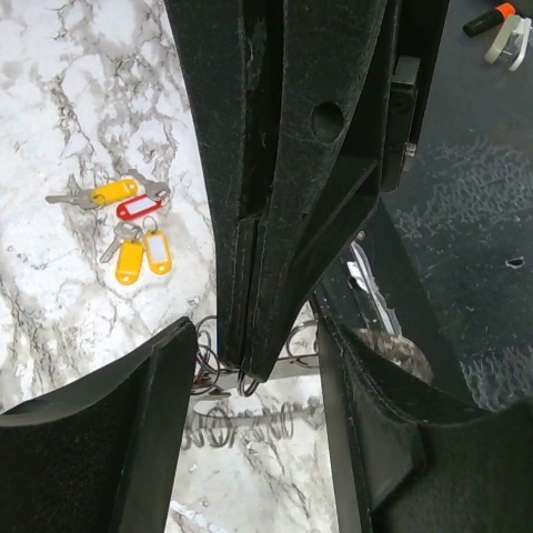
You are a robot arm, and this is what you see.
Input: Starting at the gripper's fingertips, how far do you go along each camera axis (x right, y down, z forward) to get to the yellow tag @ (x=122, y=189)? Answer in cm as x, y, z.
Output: (-16.0, -10.8, 31.8)
